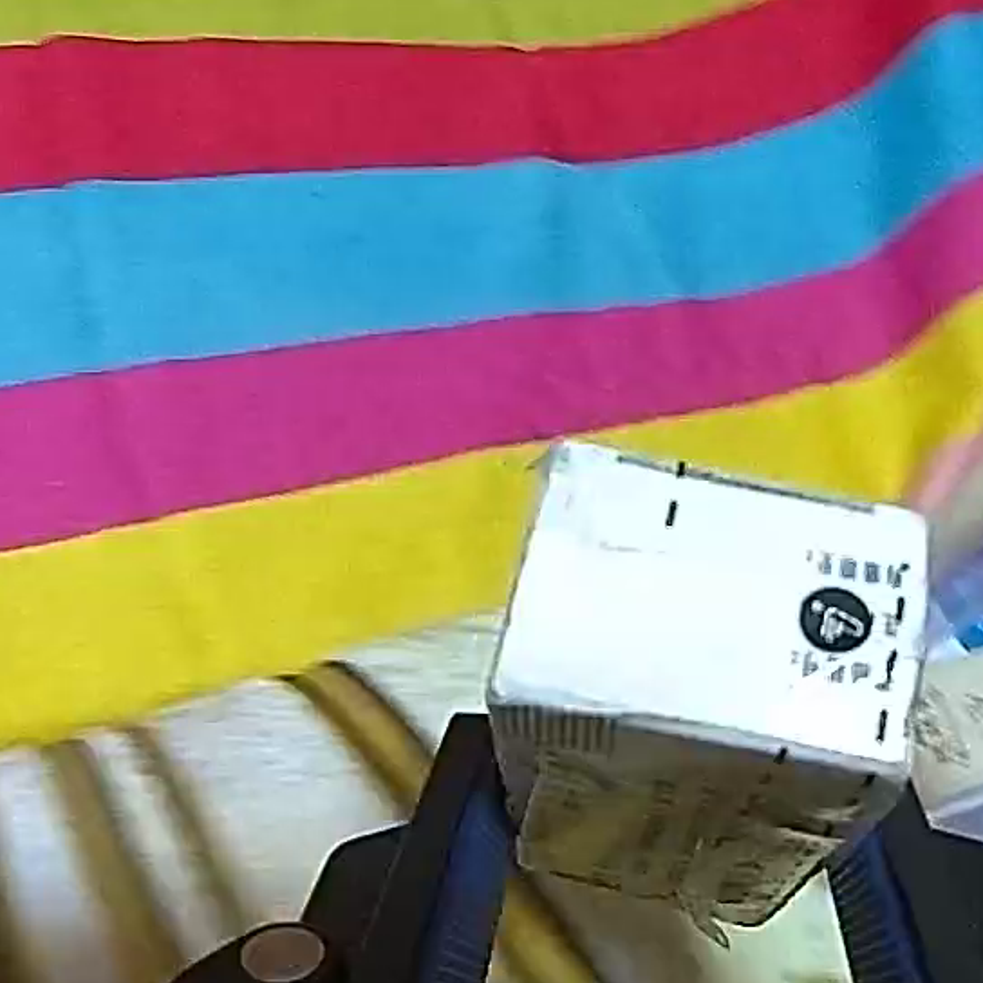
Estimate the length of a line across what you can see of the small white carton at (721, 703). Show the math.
Real span ≈ 3.2 cm
Opposite edges: (493, 657), (911, 742)
Apparent span = √((911 − 493)² + (742 − 657)²) = 427 px
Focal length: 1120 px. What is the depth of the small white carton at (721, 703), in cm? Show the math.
Distance from the camera = focal length × real span / apparent span = 1120 × 3.2 / 427 = 8.4 cm
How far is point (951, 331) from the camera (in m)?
0.37
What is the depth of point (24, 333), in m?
0.24
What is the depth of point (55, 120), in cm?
27.7
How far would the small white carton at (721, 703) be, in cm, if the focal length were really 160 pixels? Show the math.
Distance from the camera = focal length × real span / apparent span = 160 × 3.2 / 427 = 1.2 cm
